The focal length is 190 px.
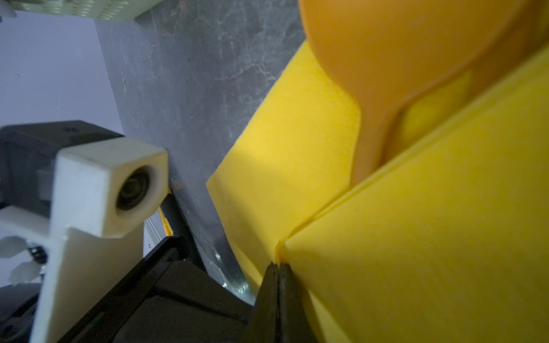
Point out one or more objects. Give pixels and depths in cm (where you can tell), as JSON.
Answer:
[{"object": "table", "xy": [193, 75], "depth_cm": 12.4}, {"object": "orange spoon", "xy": [401, 45]}, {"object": "yellow napkin", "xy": [431, 237]}]

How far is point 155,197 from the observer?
9.3 centimetres

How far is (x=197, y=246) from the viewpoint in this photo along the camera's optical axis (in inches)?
8.52

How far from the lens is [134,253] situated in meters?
0.108

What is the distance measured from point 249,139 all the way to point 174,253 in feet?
0.340

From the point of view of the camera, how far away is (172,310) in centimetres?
9.3

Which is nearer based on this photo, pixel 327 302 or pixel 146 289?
pixel 327 302

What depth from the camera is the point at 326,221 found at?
71 mm

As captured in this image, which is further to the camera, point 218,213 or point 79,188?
point 218,213

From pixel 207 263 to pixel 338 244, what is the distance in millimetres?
179

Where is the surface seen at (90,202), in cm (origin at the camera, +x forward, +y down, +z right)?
(6.6, 1.2, -6.4)

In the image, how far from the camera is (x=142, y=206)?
8.7 cm

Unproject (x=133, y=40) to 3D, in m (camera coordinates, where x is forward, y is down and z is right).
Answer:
(0.203, -0.124, -0.153)

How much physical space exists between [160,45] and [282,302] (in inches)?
7.26

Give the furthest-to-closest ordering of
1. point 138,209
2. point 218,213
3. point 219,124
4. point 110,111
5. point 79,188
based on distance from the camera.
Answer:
point 110,111 → point 218,213 → point 219,124 → point 138,209 → point 79,188

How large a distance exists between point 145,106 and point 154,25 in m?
0.108

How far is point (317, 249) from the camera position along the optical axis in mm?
76

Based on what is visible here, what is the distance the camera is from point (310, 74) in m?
0.063
